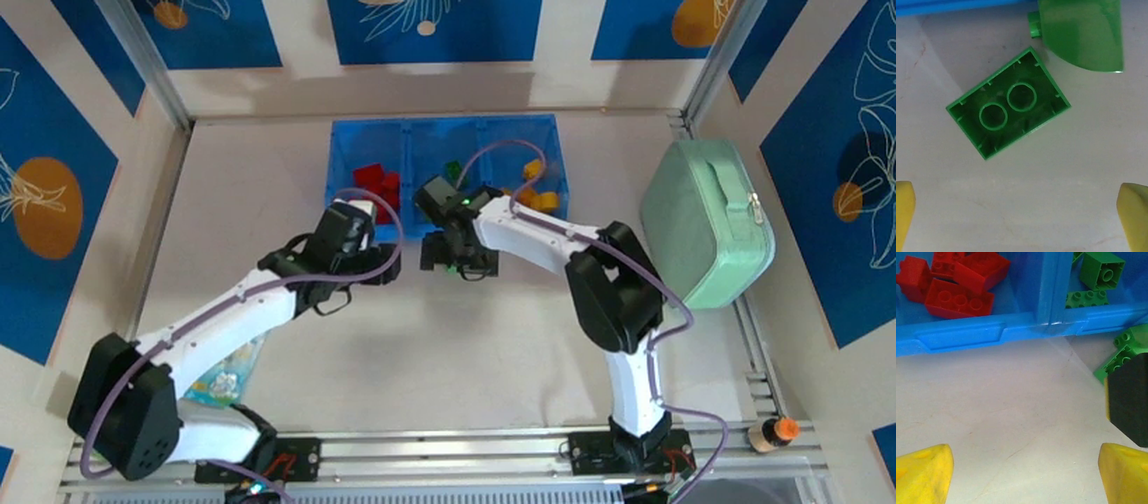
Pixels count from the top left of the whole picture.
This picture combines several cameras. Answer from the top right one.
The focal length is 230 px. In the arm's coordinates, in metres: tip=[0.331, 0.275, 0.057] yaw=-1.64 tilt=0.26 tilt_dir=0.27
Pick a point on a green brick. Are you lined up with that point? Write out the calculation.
Green brick: at (1008, 104)
Going straight down, the gripper lands at: (1023, 154)
Offset right in the picture ≈ -0.005 m
Offset up in the picture ≈ 0.034 m
Picture right, in the arm's axes = (cos(yaw), sin(yaw)) = (cos(-1.64), sin(-1.64)) = (-0.069, -0.998)
Picture up, in the arm's axes = (-sin(yaw), cos(yaw)) = (0.998, -0.069)
Move = offset right * picture right + offset up * picture up = -0.005 * (-0.069, -0.998) + 0.034 * (0.998, -0.069) = (0.034, 0.003) m
Target = tip + move = (0.331, 0.275) + (0.034, 0.003) = (0.365, 0.278) m
Length of the move = sqrt(0.034^2 + 0.003^2) = 0.034 m
Lined up (within 0.02 m)? 0.034 >= 0.02, so no
